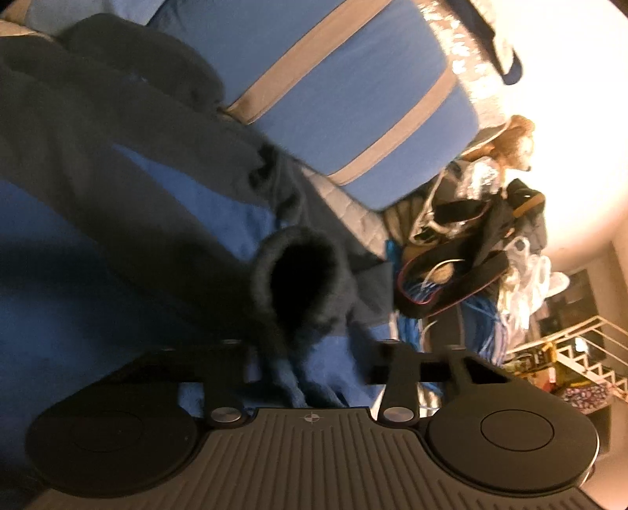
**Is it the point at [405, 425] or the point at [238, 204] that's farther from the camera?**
The point at [238, 204].

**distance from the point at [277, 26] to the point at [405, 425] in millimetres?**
379 mm.

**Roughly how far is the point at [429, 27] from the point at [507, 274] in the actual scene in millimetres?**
592 mm.

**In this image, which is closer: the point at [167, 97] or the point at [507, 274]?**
The point at [167, 97].

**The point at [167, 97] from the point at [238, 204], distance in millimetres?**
147 mm.

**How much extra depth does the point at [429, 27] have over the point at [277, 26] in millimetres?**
60 mm.

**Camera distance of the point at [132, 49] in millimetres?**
196 mm.

